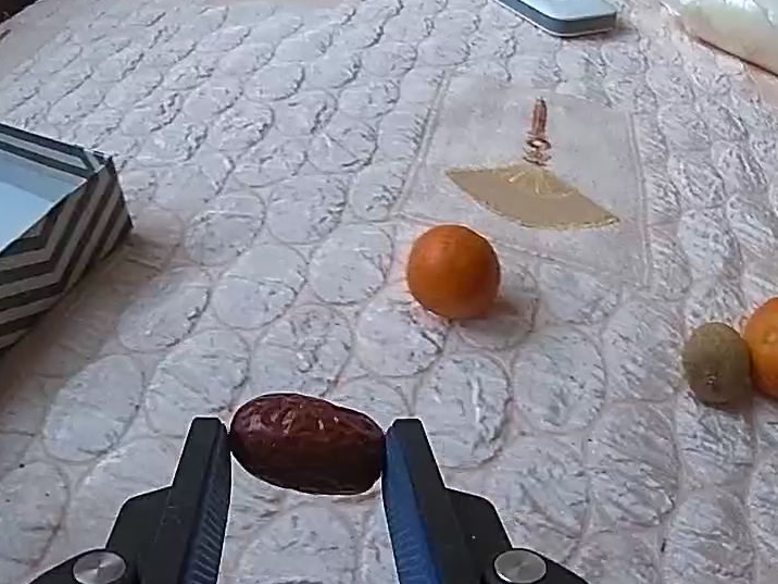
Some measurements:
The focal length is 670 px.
Tell me whether the orange near 453,266 needs to go down or up in the image to reach the brown fruit near 302,443.
Down.
Which way must the orange near 453,266 move to reach the brown fruit near 302,443, left or right?
Left.
Does the orange near 453,266 have a width below 2 cm?
Nope.
Toward the brown fruit near 302,443: does the orange near 453,266 go closer to the camera or farther from the camera?
Closer.
